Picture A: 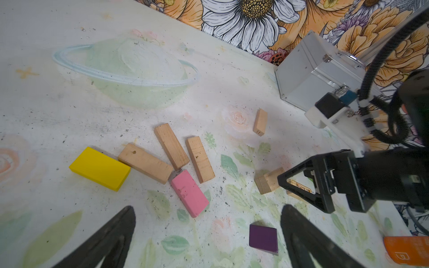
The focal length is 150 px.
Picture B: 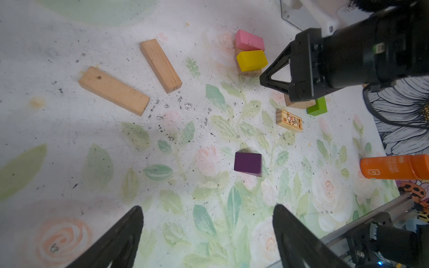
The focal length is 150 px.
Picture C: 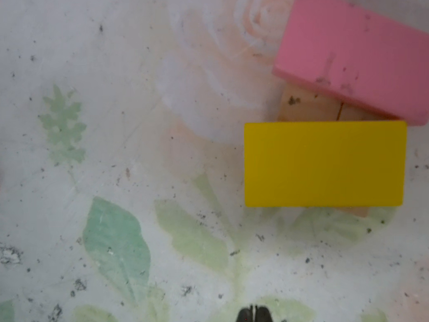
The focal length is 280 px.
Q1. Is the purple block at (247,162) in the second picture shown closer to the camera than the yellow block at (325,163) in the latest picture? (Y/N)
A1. N

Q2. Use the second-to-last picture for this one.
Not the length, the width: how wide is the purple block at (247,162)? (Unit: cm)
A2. 4.4

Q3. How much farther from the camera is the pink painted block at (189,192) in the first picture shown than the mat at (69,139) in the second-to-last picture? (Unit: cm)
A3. 5.5

